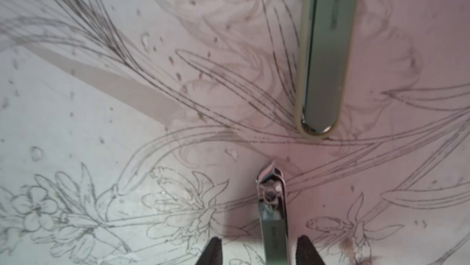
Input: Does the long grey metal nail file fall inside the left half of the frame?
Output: No
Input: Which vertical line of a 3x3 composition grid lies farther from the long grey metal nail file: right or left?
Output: Left
